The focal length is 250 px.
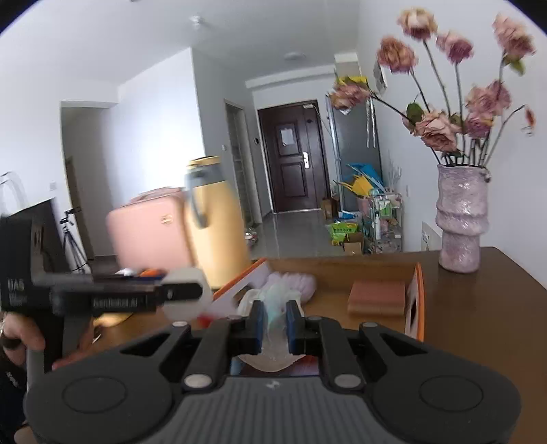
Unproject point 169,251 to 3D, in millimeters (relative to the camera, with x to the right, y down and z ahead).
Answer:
(-286, 12, 655)

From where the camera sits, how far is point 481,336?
277mm

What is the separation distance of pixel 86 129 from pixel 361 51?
164.85 inches

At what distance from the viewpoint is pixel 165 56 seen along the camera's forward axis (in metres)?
2.284

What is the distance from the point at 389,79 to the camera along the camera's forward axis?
150.3cm

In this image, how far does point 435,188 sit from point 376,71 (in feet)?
4.688

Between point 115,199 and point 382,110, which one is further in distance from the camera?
point 115,199

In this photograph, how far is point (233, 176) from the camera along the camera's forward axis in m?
3.524

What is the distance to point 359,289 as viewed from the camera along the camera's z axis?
43.2 centimetres

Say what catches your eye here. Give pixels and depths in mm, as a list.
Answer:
- crumpled bag [273, 301]: 130 mm

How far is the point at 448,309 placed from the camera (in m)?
0.366

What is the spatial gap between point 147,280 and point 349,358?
7.33 inches

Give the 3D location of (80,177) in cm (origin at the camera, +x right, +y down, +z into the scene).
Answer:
(-330.9, -118.4, 328.9)

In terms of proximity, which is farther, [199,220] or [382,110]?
[382,110]

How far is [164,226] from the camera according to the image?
0.631m

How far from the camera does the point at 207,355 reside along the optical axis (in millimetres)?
68

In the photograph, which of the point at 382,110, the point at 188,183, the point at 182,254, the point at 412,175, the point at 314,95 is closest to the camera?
the point at 188,183

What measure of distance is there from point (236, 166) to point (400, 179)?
2.556 meters
